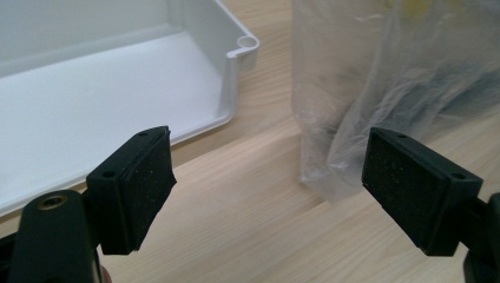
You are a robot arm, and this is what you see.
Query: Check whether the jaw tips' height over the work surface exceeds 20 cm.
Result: No
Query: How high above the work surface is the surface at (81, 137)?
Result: Roughly 0.0 cm
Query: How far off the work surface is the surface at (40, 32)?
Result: Roughly 2.8 cm
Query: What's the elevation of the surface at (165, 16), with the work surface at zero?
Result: Roughly 1.8 cm
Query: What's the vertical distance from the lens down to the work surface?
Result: Roughly 21.2 cm
